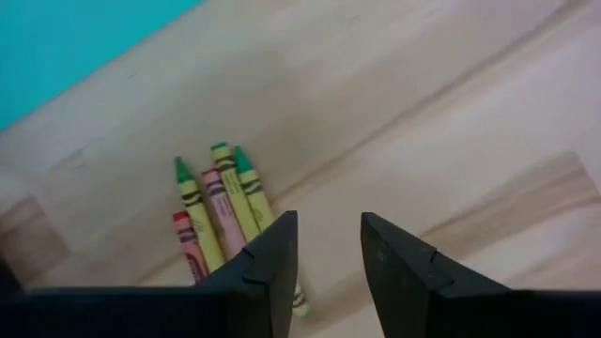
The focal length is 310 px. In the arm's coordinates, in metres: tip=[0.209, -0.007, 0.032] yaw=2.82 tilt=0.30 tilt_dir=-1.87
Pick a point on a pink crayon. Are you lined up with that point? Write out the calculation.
Pink crayon: pixel (235, 240)
Going straight down, the gripper lands at: (324, 205)
Error right in the image ≈ -0.045 m
Error up in the image ≈ -0.018 m
Image right, in the arm's axes = (cos(yaw), sin(yaw)) = (cos(2.82), sin(2.82)) = (-0.949, 0.316)
Image up, in the arm's axes = (-sin(yaw), cos(yaw)) = (-0.316, -0.949)
Move = error right × image right + error up × image up = -0.045 × (-0.949, 0.316) + (-0.018) × (-0.316, -0.949) = (0.048, 0.003) m
Target = tip + move = (0.209, -0.007) + (0.048, 0.003) = (0.257, -0.004) m
Distance to move = √(0.048² + 0.003²) = 0.048 m
Lined up (within 0.02 m)? 0.048 ≥ 0.02, so no
